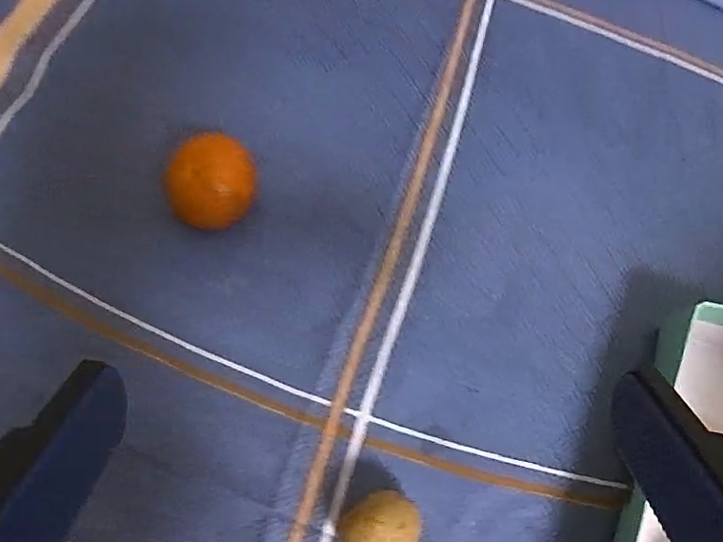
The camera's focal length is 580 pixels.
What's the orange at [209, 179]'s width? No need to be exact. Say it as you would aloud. Thirty-six millimetres
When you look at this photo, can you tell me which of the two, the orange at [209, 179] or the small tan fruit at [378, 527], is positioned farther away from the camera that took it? The orange
